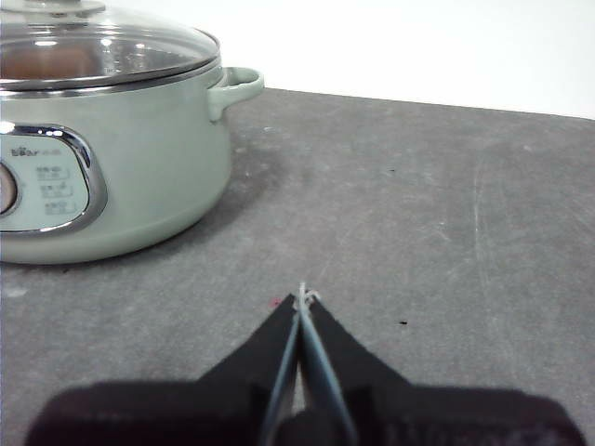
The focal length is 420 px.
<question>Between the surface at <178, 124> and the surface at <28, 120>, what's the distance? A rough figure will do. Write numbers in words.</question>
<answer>three inches</answer>
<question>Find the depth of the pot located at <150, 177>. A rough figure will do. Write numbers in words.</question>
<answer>eleven inches</answer>
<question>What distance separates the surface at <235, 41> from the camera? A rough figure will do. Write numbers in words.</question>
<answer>twenty-eight inches</answer>
